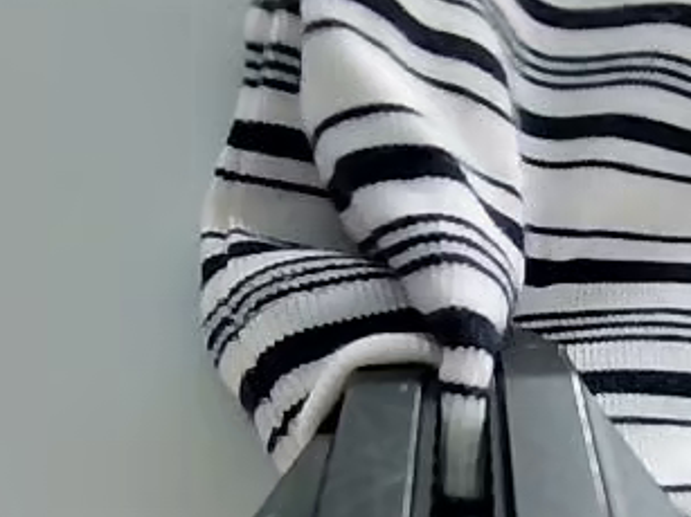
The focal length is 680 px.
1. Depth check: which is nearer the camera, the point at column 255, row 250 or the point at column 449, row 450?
the point at column 449, row 450
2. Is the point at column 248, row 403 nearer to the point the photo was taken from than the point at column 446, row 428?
no
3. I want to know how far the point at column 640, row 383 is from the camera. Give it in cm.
10.1 cm
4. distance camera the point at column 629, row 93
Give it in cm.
11.7 cm
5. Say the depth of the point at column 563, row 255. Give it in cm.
10.9 cm
